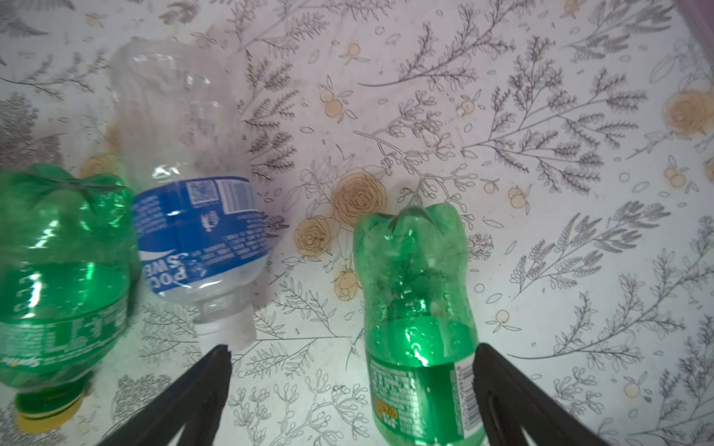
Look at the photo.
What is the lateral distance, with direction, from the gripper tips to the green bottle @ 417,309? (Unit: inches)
Around 1.3 inches to the right.

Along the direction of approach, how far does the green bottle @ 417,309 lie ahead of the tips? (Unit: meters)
0.027 meters along the approach axis.

